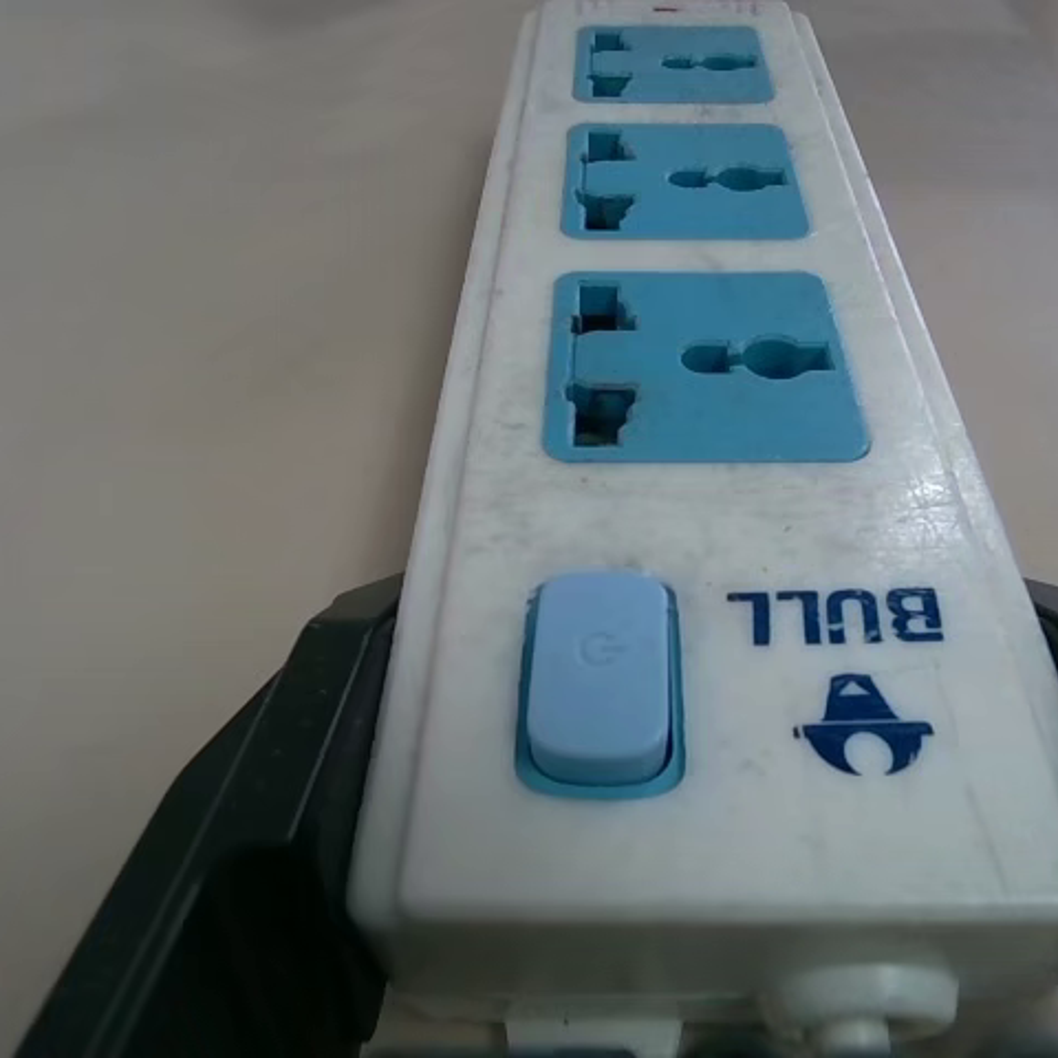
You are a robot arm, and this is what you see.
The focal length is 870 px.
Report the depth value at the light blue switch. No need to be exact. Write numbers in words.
seven centimetres
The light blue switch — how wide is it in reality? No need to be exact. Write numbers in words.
one centimetre
